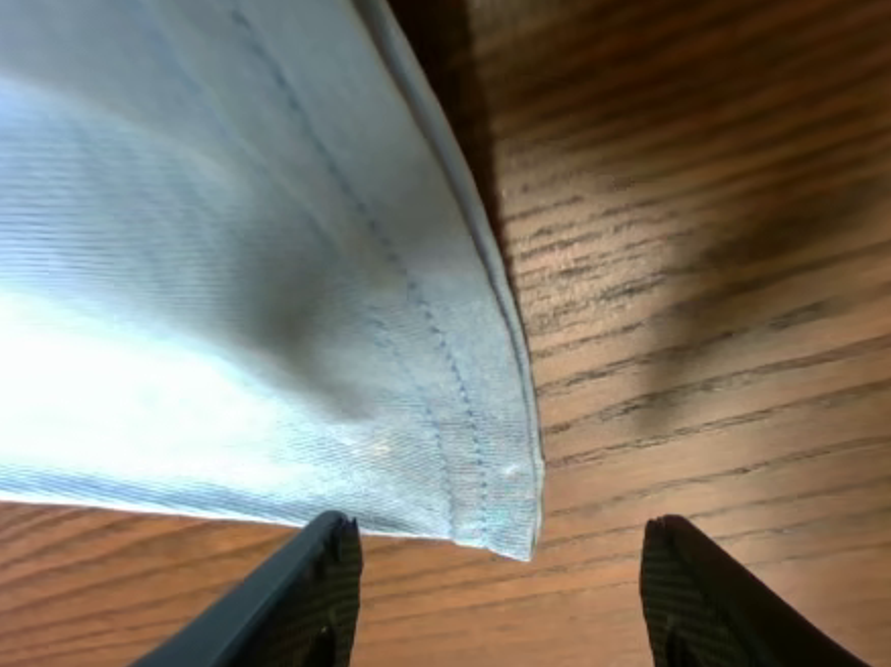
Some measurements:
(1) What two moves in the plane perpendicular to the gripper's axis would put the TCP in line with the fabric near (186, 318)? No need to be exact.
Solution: 4 cm to the left, then 3 cm up
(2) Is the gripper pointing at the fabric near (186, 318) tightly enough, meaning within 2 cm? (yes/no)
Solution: no
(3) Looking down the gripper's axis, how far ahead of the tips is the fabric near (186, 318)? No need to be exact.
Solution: 1 cm
